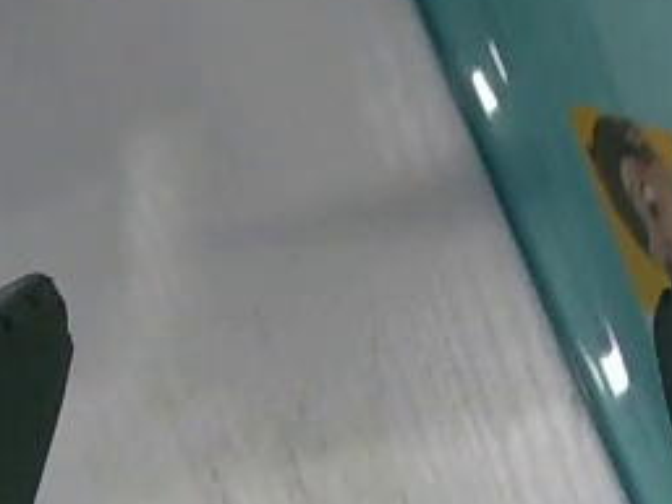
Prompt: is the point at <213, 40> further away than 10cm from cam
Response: yes

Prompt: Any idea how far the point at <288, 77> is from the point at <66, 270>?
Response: Approximately 5.3cm.

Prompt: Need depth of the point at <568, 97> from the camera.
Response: The camera is 18.1cm from the point at <568, 97>.

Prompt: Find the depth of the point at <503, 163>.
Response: The point at <503, 163> sits about 18.5cm away.

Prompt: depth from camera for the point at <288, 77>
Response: It's roughly 17.8cm from the lens.

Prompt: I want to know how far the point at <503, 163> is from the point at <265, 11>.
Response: 5.1cm

